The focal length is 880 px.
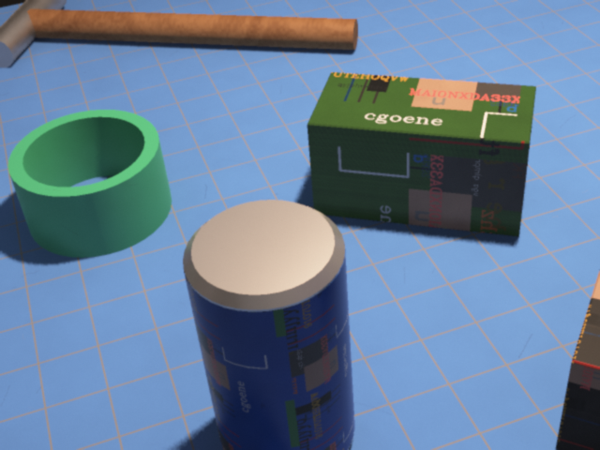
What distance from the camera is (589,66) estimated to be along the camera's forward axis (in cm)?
67.3

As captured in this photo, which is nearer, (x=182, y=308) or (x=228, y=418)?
(x=228, y=418)

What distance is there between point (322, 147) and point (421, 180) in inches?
2.44

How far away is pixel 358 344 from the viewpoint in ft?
1.549

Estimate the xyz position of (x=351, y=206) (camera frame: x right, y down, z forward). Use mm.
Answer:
(32, -11, 547)

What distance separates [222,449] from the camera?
426mm

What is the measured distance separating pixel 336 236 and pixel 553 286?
19.2 centimetres

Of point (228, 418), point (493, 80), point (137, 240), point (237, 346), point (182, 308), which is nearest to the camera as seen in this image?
point (237, 346)

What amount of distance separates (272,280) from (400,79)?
0.248m

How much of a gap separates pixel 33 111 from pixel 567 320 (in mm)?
432

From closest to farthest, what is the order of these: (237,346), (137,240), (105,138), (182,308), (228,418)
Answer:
1. (237,346)
2. (228,418)
3. (182,308)
4. (137,240)
5. (105,138)

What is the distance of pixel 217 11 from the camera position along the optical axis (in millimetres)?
793

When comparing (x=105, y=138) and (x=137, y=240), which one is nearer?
(x=137, y=240)

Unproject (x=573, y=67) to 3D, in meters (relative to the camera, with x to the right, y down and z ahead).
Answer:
(0.209, -0.120, 0.673)

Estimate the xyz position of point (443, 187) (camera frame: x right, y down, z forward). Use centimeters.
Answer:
(8.5, -2.2, 51.9)

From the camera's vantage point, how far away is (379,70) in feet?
2.269

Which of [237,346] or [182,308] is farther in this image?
[182,308]

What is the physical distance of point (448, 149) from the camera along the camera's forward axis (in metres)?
0.501

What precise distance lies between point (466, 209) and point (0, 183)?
32.0 centimetres

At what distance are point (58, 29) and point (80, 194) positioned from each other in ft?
0.970

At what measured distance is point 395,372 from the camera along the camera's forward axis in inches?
17.93

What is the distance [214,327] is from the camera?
34.8 cm

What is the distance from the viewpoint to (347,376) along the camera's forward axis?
1.272 ft
